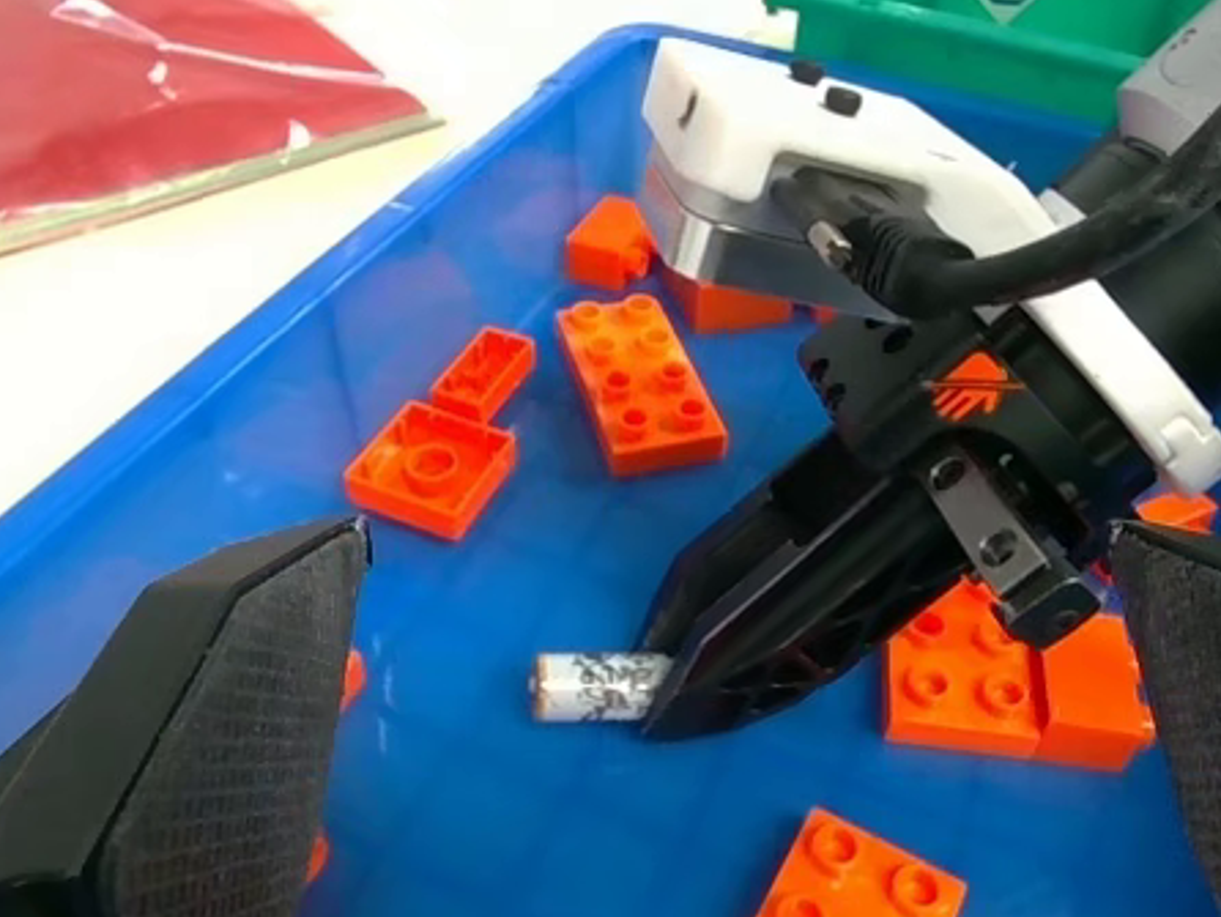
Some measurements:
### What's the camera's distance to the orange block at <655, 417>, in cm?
Along the camera's viewing axis, the orange block at <655, 417> is 27.6cm out.

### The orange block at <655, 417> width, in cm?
The real width of the orange block at <655, 417> is roughly 2.9cm.

